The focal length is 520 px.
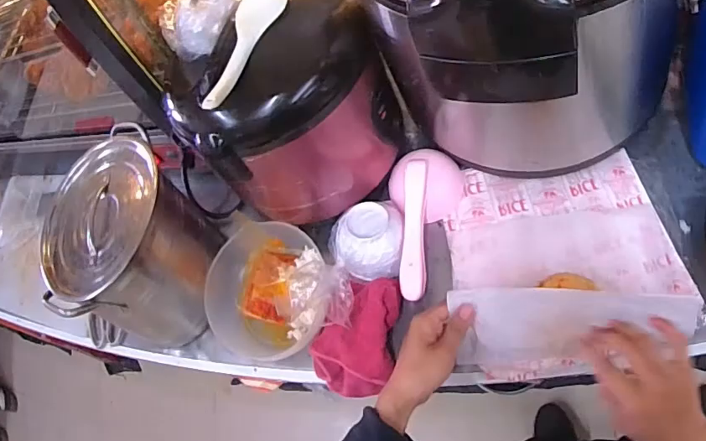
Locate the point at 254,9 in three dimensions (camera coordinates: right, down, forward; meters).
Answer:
(-0.118, -0.212, 0.520)

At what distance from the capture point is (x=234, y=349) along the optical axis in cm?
66.0

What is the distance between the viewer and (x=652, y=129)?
1.915ft

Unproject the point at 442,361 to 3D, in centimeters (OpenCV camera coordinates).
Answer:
(7.9, 13.9, 49.5)

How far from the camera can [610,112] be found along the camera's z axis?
1.777 feet

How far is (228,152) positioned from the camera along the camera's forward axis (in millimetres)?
542

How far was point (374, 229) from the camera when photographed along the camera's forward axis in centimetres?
59.4

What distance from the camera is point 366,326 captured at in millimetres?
556

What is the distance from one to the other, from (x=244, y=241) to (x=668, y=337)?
0.514 metres

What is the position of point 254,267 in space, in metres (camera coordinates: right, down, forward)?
(-0.131, 0.063, 0.667)

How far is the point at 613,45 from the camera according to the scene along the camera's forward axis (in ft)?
1.521

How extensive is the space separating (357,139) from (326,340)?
23.5 cm

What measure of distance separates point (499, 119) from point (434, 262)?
193 mm

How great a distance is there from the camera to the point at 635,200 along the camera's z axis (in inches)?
21.84

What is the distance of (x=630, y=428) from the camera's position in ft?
1.247
